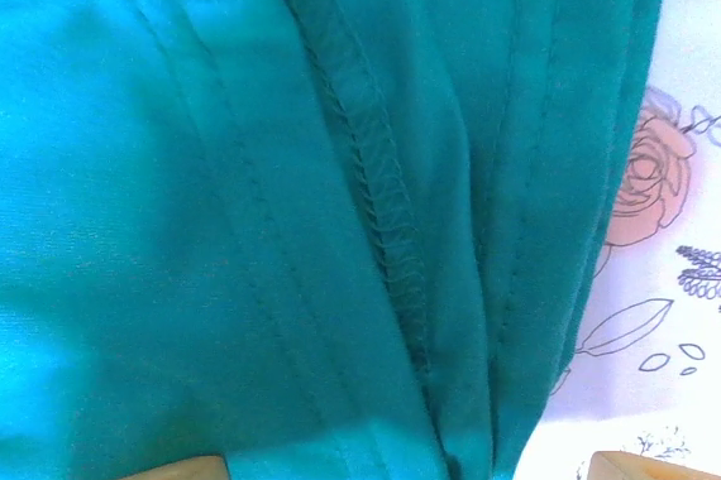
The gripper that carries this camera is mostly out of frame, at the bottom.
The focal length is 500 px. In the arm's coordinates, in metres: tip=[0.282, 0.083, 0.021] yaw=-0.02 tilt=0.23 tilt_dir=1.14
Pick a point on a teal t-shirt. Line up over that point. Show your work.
Teal t-shirt: pixel (302, 214)
Going straight down, the gripper lands at: (409, 476)
Gap right in the picture ≈ -0.017 m
Gap up in the picture ≈ 0.050 m
Picture right, in the arm's axes = (cos(yaw), sin(yaw)) = (cos(-0.02), sin(-0.02)) = (1.000, -0.020)
Picture up, in the arm's axes = (-sin(yaw), cos(yaw)) = (0.020, 1.000)
Move = gap right * picture right + gap up * picture up = -0.017 * (1.000, -0.020) + 0.050 * (0.020, 1.000) = (-0.016, 0.050) m
New position = tip + move = (0.282, 0.083) + (-0.016, 0.050) = (0.266, 0.133) m
Distance to move = sqrt((-0.016)^2 + 0.050^2) = 0.052 m
Lined up already (within 0.02 m)? 0.052 >= 0.02, so no
